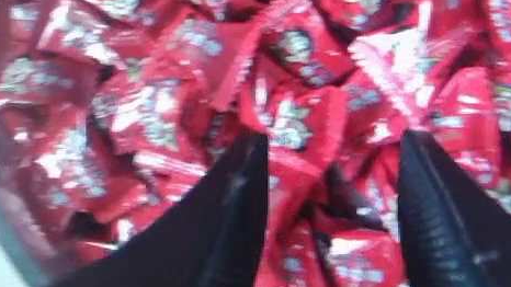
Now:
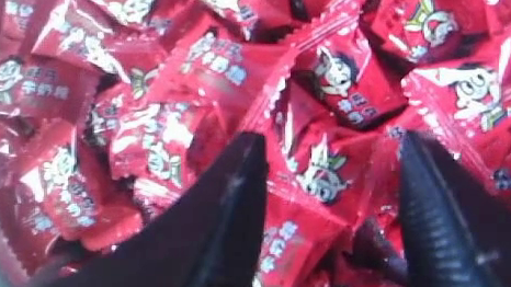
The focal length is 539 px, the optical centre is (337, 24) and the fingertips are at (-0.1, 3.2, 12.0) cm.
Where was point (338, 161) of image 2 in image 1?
[303, 111]
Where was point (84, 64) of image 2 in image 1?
[85, 58]
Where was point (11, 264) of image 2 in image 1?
[34, 240]
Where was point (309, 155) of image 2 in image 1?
[278, 109]
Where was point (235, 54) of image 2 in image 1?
[210, 31]
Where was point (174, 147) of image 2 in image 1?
[167, 116]
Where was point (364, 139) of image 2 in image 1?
[322, 92]
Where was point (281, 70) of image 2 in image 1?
[250, 43]
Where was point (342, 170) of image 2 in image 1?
[307, 119]
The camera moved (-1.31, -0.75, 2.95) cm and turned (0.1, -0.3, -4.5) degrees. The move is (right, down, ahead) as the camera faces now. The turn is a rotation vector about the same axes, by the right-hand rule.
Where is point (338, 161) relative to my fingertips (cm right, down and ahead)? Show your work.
Match in image 1: (303, 111)
Lens distortion: small
Without the rotation = (303, 111) rotated by (-0.1, 0.3, 4.5) degrees = (299, 109)
Shift in y = 109 − 161 = -52 px
Pixels from centre = 109 − 24 = 85 px
Depth = (focal length × move down − pixels from centre × move ahead) ÷ shift = (539 × (-0.75) − 85 × 2.95) ÷ (-52) = (-404.25 − 250.75) ÷ (-52) = -655 ÷ (-52) = 12.6 cm
Right of the camera = (x − centre x) × depth ÷ focal length = (338 − 337) × 12.6 ÷ 539 = 0.0 cm
Down from the camera = (y − centre y) × depth ÷ focal length = (161 − 24) × 12.6 ÷ 539 = 3.2 cm
From the fingertips = (right, down, depth) − fingertips = (0.0, 3.2, 12.6) − (-0.1, 3.2, 12.0) = (0.1, 0.0, 0.6) cm
Between the fingers? maybe
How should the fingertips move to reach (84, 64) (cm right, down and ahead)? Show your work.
Match in image 1: (85, 58)
Lens distortion: small
Without the rotation = (85, 58) rotated by (-0.1, 0.3, 4.5) degrees = (86, 39)
Shift in y = 39 − 64 = -25 px
Pixels from centre = 39 − 24 = 15 px
Depth = (focal length × move down − pixels from centre × move ahead) ÷ shift = (539 × (-0.75) − 15 × 2.95) ÷ (-25) = (-404.25 − 44.25) ÷ (-25) = -448.5 ÷ (-25) = 17.9 cm
Right of the camera = (x − centre x) × depth ÷ focal length = (84 − 337) × 17.9 ÷ 539 = -8.4 cm
Down from the camera = (y − centre y) × depth ÷ focal length = (64 − 24) × 17.9 ÷ 539 = 1.3 cm
From the fingertips = (right, down, depth) − fingertips = (-8.4, 1.3, 17.9) − (-0.1, 3.2, 12.0) = (-8.3, -1.9, 5.9) cm
Between the fingers? no
